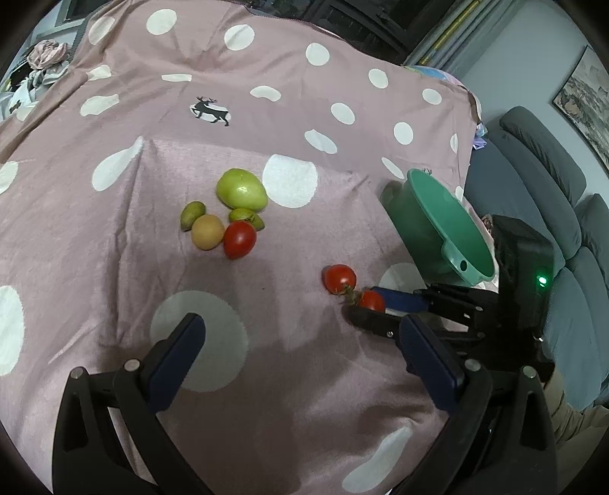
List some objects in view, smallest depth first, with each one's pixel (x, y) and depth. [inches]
1. yellow round fruit: [208, 231]; 6.4 in
2. green round fruit: [193, 210]; 6.7 in
3. green round fruit: [237, 188]; 7.6 in
4. green plastic basket: [446, 245]; 8.6 in

